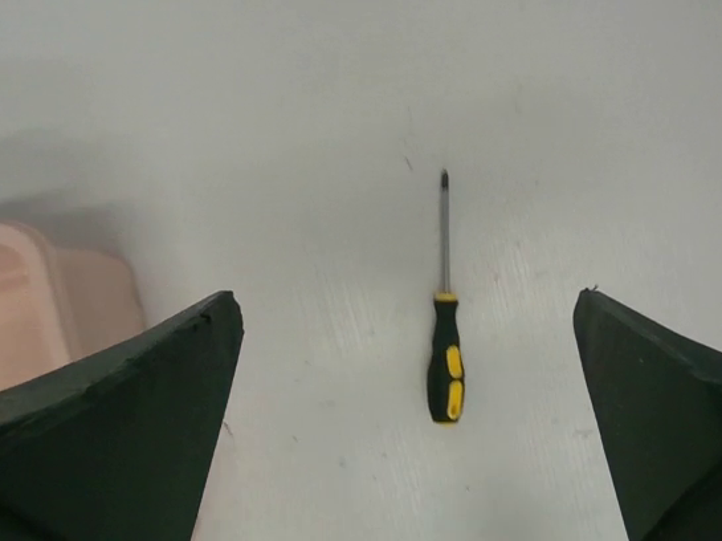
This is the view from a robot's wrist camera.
1. How far does the hand need to go straight ahead to be even with the screwdriver at pixel (445,349)?
(A) 13.8 centimeters (B) 25.8 centimeters (C) 7.4 centimeters
A
2. what's the side-to-side gap from the fingers to the screwdriver at pixel (445,349)
(A) left by 2.7 centimeters (B) right by 2.7 centimeters
B
